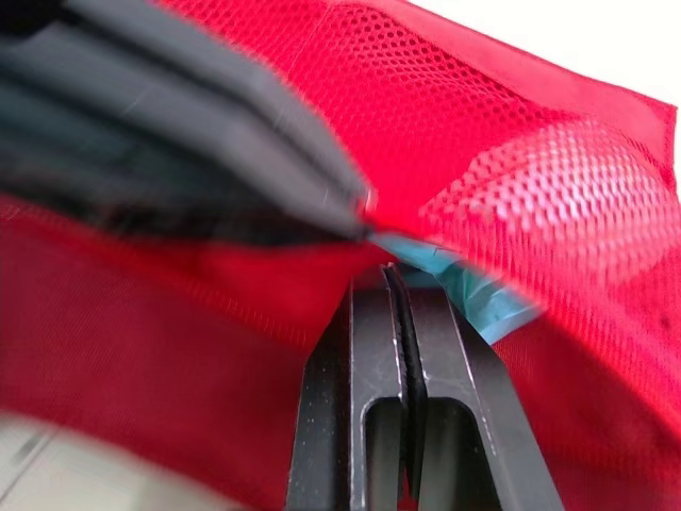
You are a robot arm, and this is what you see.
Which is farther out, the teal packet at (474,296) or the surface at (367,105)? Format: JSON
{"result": "surface at (367,105)"}
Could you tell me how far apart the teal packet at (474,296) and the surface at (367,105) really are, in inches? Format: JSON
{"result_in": 2.9}
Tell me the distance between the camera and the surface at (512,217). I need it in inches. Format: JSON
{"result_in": 3.3}
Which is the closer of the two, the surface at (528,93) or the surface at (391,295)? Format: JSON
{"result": "surface at (391,295)"}
